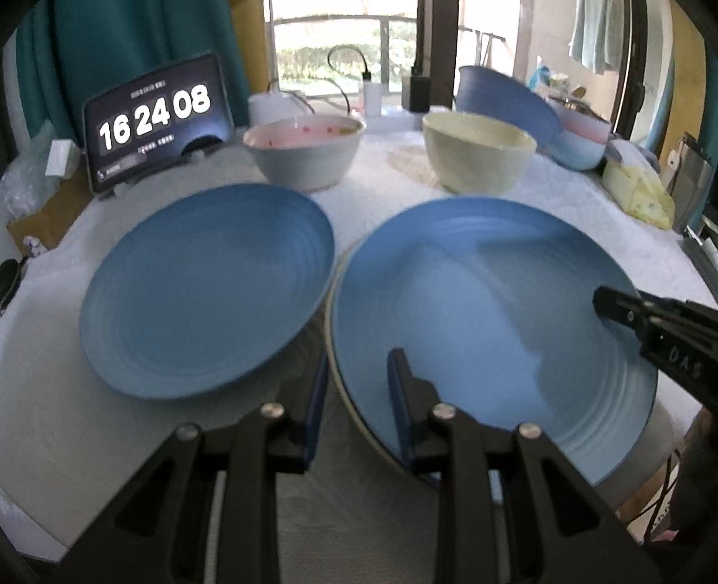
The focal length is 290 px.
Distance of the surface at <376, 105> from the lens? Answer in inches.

14.4

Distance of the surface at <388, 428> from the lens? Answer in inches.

3.9

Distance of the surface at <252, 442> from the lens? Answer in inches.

2.5

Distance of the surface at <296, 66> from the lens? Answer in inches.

55.5

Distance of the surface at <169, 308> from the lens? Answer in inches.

6.3

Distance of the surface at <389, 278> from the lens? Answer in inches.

6.6

